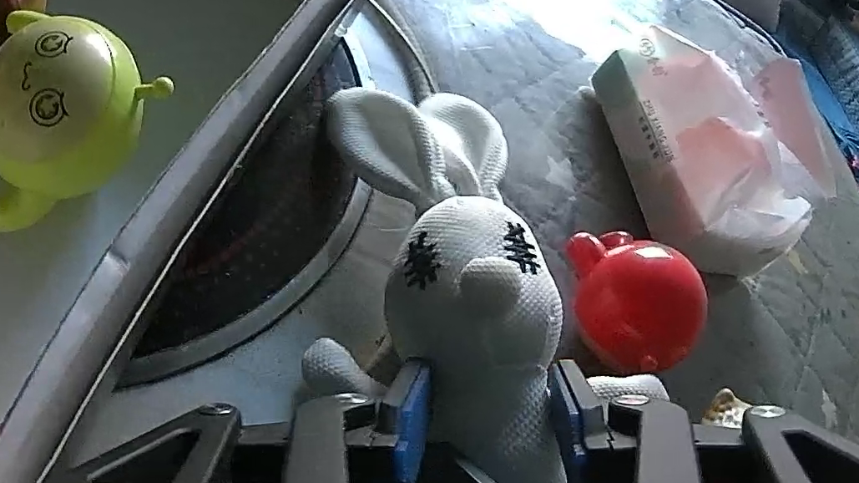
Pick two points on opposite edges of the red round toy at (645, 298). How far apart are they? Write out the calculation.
True size ≈ 4.8 cm
Endpoints: (573, 309), (705, 289)
Apparent size = √((705 − 573)² + (309 − 289)²) = 134 px
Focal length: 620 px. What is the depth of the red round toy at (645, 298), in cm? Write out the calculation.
Depth = focal length × true size ÷ apparent size = 620 × 4.8 ÷ 134 = 22.2 cm
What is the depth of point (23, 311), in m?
0.13
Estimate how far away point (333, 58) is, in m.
0.25
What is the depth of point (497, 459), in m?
0.14
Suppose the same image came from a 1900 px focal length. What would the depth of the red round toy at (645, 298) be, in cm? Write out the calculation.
Depth = focal length × true size ÷ apparent size = 1900 × 4.8 ÷ 134 = 68.1 cm
